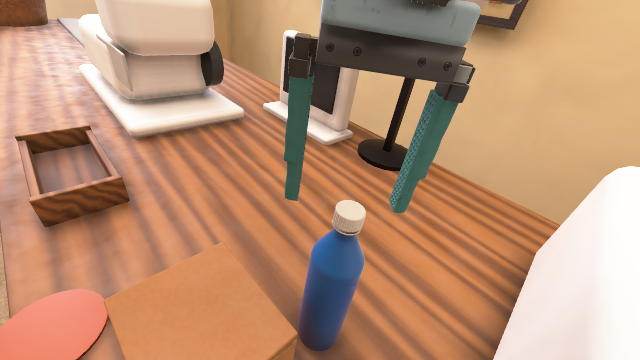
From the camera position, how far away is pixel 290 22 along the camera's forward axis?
2.23 m

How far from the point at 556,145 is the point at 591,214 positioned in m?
1.25

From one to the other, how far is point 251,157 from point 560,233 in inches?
23.25

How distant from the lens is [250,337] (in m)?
0.22

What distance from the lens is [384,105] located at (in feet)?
6.07

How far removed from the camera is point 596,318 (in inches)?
6.89

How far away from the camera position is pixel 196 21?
0.65 m

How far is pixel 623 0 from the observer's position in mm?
1004

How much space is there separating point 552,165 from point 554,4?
2.312 ft

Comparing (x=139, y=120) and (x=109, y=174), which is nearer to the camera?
(x=109, y=174)

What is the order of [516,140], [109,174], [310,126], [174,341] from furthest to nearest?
1. [516,140]
2. [310,126]
3. [109,174]
4. [174,341]

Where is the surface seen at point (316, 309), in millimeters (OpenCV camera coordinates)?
(-4, 129, 269)

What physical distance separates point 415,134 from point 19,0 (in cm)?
200.0

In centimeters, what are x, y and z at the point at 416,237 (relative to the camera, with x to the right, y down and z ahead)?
(17.9, 10.7, 49.9)

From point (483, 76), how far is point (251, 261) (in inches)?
59.77

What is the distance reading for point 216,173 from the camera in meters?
0.57

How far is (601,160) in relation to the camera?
46.46 inches

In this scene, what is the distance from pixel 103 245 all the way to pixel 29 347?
5.48 inches

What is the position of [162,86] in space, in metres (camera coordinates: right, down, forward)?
(-0.427, -0.253, 0.729)

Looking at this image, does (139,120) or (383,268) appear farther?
(139,120)

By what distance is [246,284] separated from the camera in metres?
0.26

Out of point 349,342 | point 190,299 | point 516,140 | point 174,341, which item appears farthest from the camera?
point 516,140

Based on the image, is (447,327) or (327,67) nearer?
(447,327)
